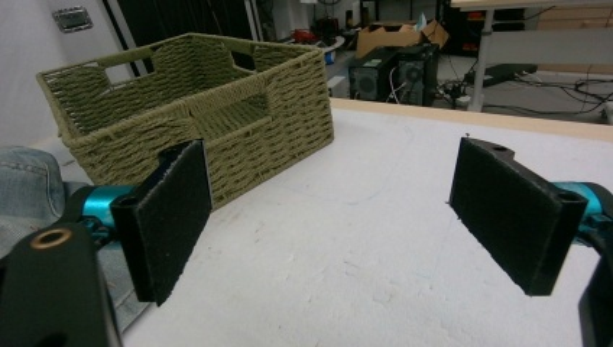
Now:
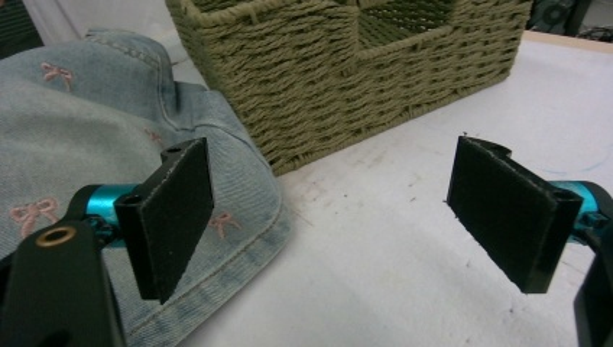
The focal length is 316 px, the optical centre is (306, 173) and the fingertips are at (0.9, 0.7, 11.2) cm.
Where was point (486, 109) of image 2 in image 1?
[317, 165]
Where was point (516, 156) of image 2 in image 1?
[328, 196]
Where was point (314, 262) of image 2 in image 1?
[181, 302]
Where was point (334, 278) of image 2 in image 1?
[195, 309]
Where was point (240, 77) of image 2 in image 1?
[109, 176]
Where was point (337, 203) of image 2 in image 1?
[202, 254]
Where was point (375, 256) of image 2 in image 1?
[225, 286]
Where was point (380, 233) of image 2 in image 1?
[231, 270]
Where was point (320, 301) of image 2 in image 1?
[183, 328]
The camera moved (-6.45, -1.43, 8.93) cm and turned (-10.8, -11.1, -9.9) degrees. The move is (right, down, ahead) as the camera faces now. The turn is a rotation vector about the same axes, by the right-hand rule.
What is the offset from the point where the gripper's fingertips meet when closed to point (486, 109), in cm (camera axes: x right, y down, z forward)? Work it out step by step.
In image 1: (317, 165)
Lens distortion: small
With the camera's turn undone = (317, 165) rotated by (10.8, 11.1, 9.9) degrees = (387, 111)
Disparity in x = 387 - 486 = -99 px
Pixels from centre = 387 - 306 = 81 px
Depth = (focal length * move right - pixels from centre * move ahead) / disparity = (316 * (-6.45) - 81 * 8.93) / (-99) = (-2038.2 - 723.33) / (-99) = -2761.53 / (-99) = 27.9 cm
Right of the camera ~ 16.1 cm
Down from the camera ~ -5.7 cm
Offset = (right, down, depth) - fingertips = (16.1, -5.7, 27.9) - (0.9, 0.7, 11.2) = (15.2, -6.4, 16.7) cm
Between the fingers? no
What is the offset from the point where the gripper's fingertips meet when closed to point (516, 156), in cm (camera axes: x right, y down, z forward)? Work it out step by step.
In image 1: (328, 196)
Lens distortion: small
With the camera's turn undone = (328, 196) rotated by (10.8, 11.1, 9.9) degrees = (392, 145)
Disparity in x = 392 - 516 = -124 px
Pixels from centre = 392 - 306 = 86 px
Depth = (focal length * move right - pixels from centre * move ahead) / disparity = (316 * (-6.45) - 86 * 8.93) / (-124) = (-2038.2 - 767.98) / (-124) = -2806.18 / (-124) = 22.6 cm
Right of the camera ~ 15.2 cm
Down from the camera ~ -1.2 cm
Offset = (right, down, depth) - fingertips = (15.2, -1.2, 22.6) - (0.9, 0.7, 11.2) = (14.3, -1.9, 11.4) cm
Between the fingers? no
